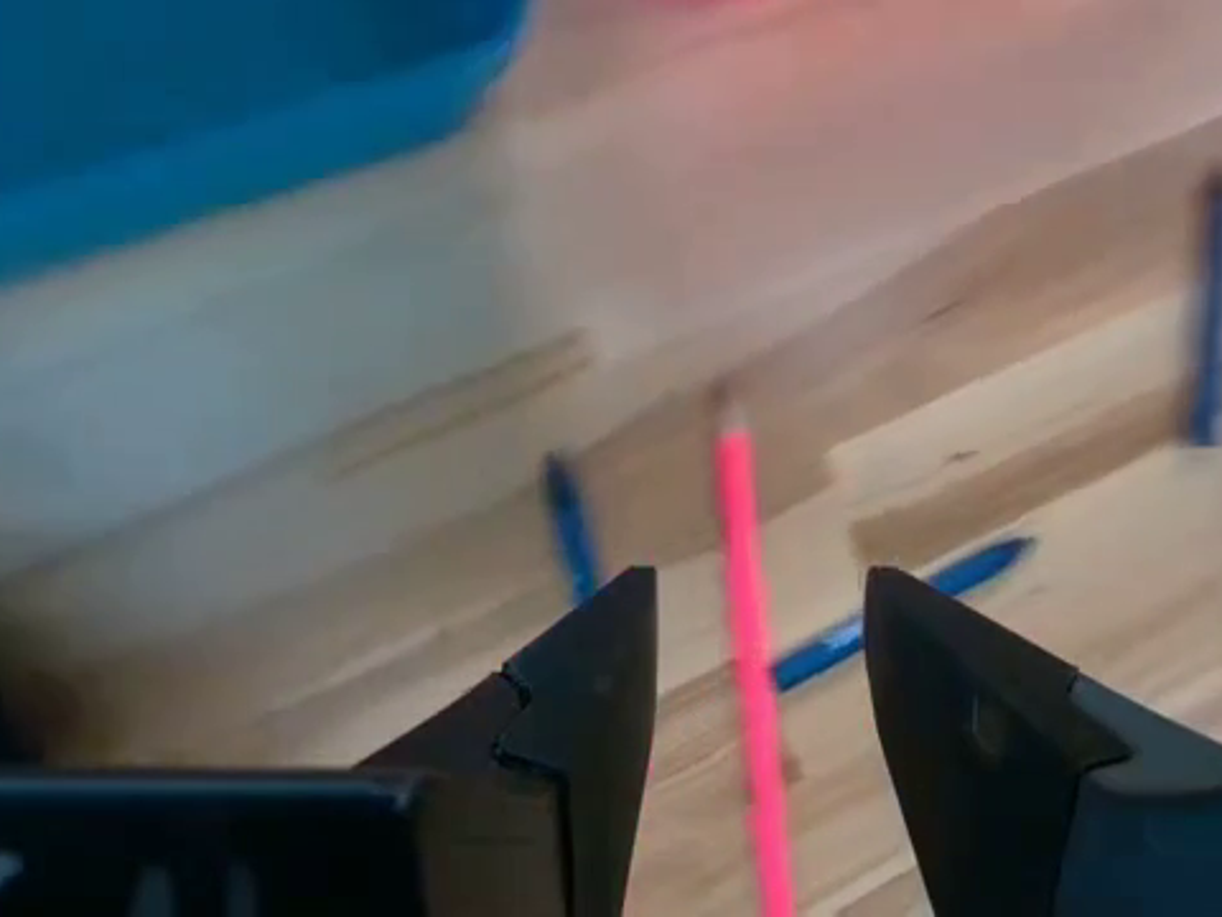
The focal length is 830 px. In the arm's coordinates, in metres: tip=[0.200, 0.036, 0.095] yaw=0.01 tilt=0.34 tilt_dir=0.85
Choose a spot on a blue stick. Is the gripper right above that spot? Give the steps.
Blue stick: pixel (833, 648)
Spot straight below the gripper: (643, 499)
Offset right in the picture: about 0.055 m
Offset up in the picture: about -0.046 m
Picture right, in the arm's axes = (cos(yaw), sin(yaw)) = (cos(0.01), sin(0.01)) = (1.000, 0.010)
Picture up, in the arm's axes = (-sin(yaw), cos(yaw)) = (-0.010, 1.000)
Move = offset right * picture right + offset up * picture up = 0.055 * (1.000, 0.010) + (-0.046) * (-0.010, 1.000) = (0.055, -0.045) m
Goal = tip + move = (0.200, 0.036) + (0.055, -0.045) = (0.255, -0.009) m
Distance to move = sqrt(0.055^2 + (-0.045)^2) = 0.071 m
Lined up (within 0.02 m)? 0.071 >= 0.02, so no
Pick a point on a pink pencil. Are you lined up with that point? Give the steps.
Pink pencil: pixel (737, 487)
Spot straight below the gripper: (643, 499)
Offset right in the picture: about 0.026 m
Offset up in the picture: about 0.003 m
Picture right, in the arm's axes = (cos(yaw), sin(yaw)) = (cos(0.01), sin(0.01)) = (1.000, 0.010)
Picture up, in the arm's axes = (-sin(yaw), cos(yaw)) = (-0.010, 1.000)
Move = offset right * picture right + offset up * picture up = 0.026 * (1.000, 0.010) + 0.003 * (-0.010, 1.000) = (0.026, 0.003) m
Goal = tip + move = (0.200, 0.036) + (0.026, 0.003) = (0.226, 0.039) m
Distance to move = sqrt(0.026^2 + 0.003^2) = 0.026 m
Lined up (within 0.02 m)? 0.026 >= 0.02, so no
